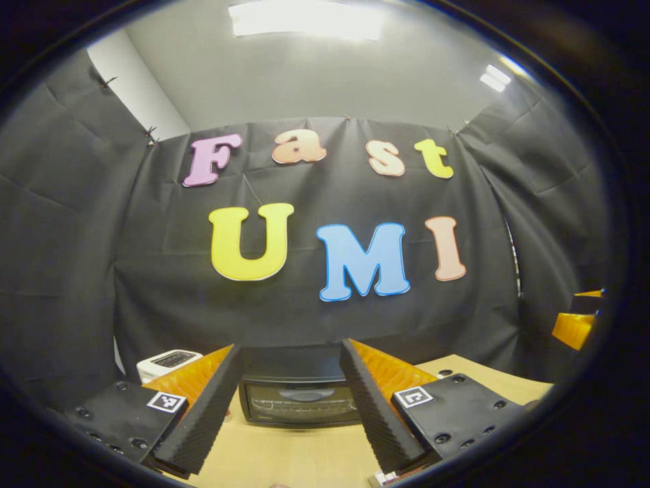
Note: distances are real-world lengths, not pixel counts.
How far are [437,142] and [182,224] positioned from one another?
157.0 centimetres

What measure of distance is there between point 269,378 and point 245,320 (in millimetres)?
384

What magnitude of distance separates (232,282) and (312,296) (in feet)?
1.026

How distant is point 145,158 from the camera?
0.850m

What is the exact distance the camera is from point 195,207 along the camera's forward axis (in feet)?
2.762

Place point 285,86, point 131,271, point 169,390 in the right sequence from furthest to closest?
point 285,86 → point 131,271 → point 169,390

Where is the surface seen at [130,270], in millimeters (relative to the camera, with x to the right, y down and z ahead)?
(-841, 130, 657)

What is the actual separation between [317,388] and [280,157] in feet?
3.451

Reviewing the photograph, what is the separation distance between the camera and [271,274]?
0.780 metres

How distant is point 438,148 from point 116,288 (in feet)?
6.385

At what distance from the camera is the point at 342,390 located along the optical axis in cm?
37.9

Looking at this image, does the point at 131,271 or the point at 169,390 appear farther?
the point at 131,271

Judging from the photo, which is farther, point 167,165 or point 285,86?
point 285,86

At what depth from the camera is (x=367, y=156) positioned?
1.024 m

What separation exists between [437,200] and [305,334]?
3.104 ft

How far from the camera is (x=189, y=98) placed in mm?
1478

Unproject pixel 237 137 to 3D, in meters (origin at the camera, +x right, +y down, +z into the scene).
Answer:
(-0.457, -0.689, 1.006)

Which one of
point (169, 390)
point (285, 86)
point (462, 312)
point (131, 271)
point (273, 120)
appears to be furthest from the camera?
point (285, 86)

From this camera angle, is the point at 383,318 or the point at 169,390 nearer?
the point at 169,390

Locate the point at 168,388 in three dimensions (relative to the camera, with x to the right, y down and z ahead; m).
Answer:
(-0.072, 0.082, 0.062)

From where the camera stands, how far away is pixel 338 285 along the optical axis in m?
0.809

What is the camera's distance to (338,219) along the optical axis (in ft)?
2.931

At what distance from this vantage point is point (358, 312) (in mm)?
790
